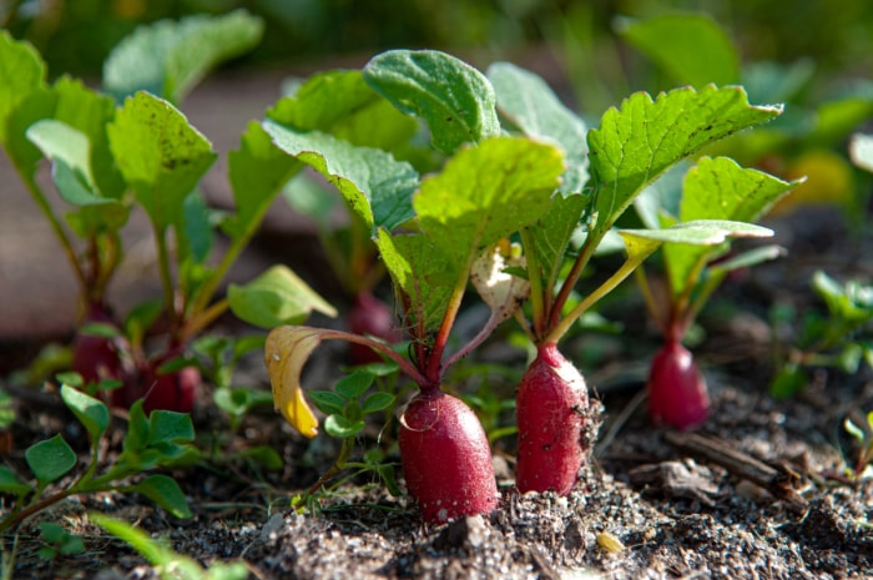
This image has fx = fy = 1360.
Q1. How long is the thin stem at 595,296 in actual size?
[1] 87 millimeters [2] 43 millimeters [3] 124 millimeters [4] 61 millimeters
A1. [2]

Q2. How long is the leaf stem at 55,228 please?
[1] 50 millimeters [2] 72 millimeters [3] 105 millimeters
A2. [1]

Q3. Looking at the red radish at 551,423, how wide is it?
[1] 44 millimeters [2] 21 millimeters
A3. [2]

Q4. From this photo, how wide is the leaf stem at 55,228 in mm?
A4. 4 millimeters

Q5. What is the length of the red radish at 551,423 at its widest or tallest, whichever is longer?
[1] 43 millimeters [2] 20 millimeters
A5. [1]

Q6. The red radish at 551,423 or the leaf stem at 55,228, which one's closer?
[1] the leaf stem [2] the red radish
A6. [2]

